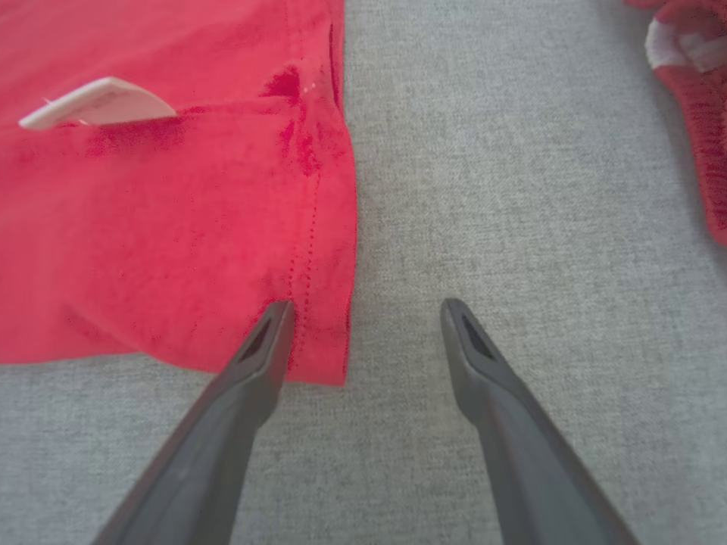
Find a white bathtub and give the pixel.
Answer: no white bathtub in this image
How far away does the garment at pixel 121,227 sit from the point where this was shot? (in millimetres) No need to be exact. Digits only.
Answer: 126
